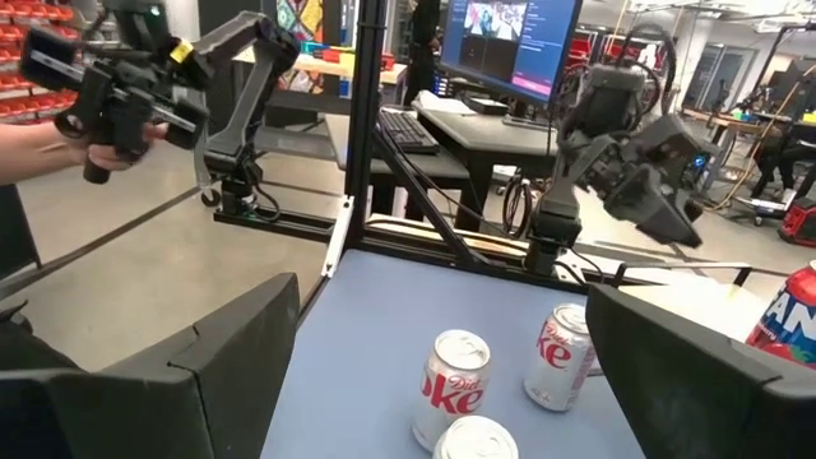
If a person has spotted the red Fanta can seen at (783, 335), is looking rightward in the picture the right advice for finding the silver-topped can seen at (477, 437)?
no
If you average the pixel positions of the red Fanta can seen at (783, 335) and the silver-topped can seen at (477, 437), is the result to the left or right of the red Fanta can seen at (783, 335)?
left
